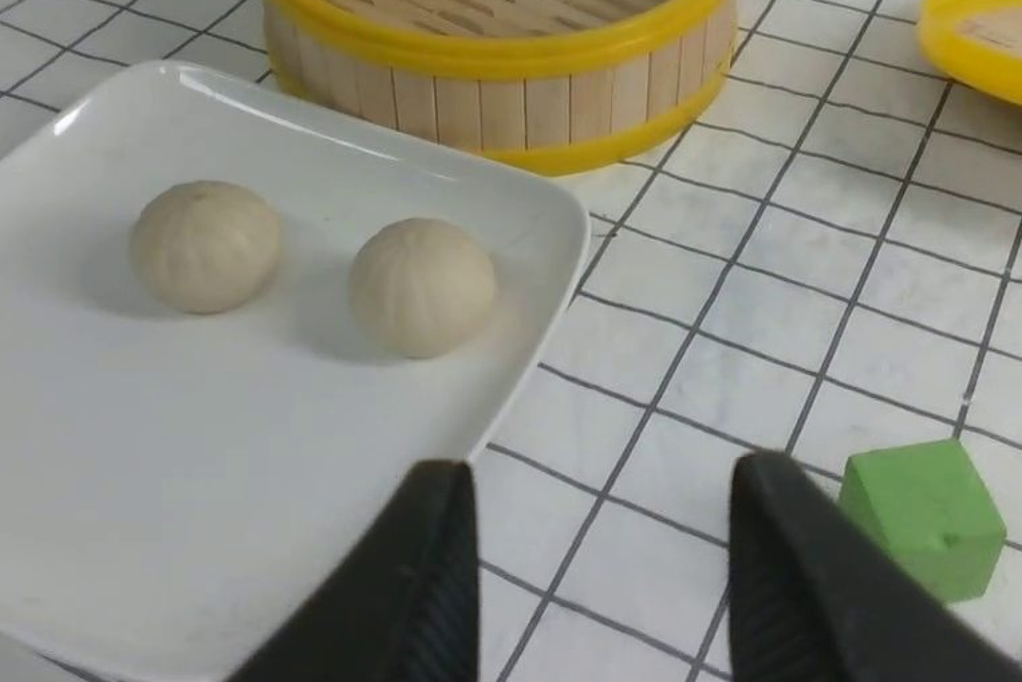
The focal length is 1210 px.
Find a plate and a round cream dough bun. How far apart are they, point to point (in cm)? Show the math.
Plate: at (113, 466), depth ≈ 39.9 cm
Round cream dough bun: at (208, 228), depth ≈ 42.9 cm
Difference in the image plane ≈ 8.1 cm
Depth difference = 42.9 − 39.9 = 3.0 cm
Total distance = √(difference in the image plane² + depth difference²) = √(8.1² + 3.0²) = 8.6 cm
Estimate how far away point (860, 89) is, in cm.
56.0
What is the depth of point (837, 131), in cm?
53.7
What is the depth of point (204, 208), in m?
0.432
